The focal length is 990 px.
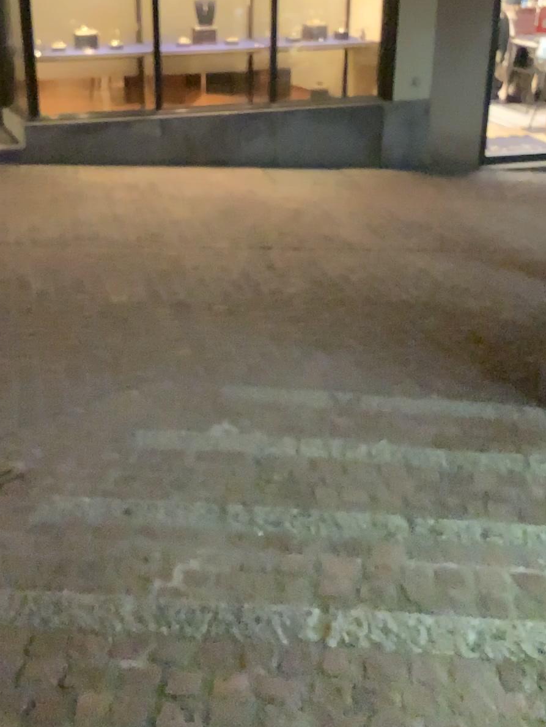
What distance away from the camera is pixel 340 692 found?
221 centimetres

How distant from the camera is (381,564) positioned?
2.79 m

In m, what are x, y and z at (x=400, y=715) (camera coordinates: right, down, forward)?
(0.27, 0.74, 2.13)

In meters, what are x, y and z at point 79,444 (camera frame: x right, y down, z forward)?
(-0.71, 0.30, 3.61)

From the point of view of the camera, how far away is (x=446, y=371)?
186 inches

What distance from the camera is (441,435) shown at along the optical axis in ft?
12.7

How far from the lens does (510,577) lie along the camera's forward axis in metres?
2.72

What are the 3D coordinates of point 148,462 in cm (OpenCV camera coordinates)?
(-44, 35, 349)

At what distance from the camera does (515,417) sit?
13.6ft

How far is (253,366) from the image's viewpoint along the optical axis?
458cm

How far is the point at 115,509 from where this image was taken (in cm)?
313

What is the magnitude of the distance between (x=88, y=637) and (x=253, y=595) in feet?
1.48

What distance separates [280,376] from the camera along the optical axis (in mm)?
4495
